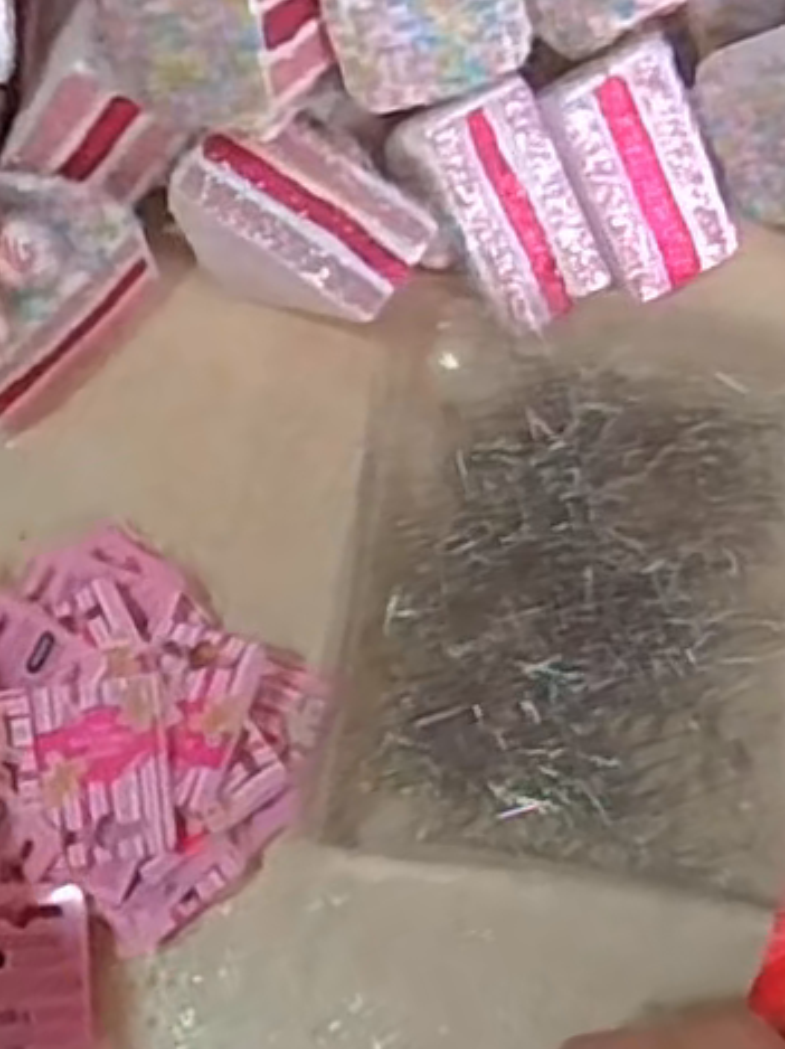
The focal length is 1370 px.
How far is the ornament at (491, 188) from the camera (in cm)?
52.1
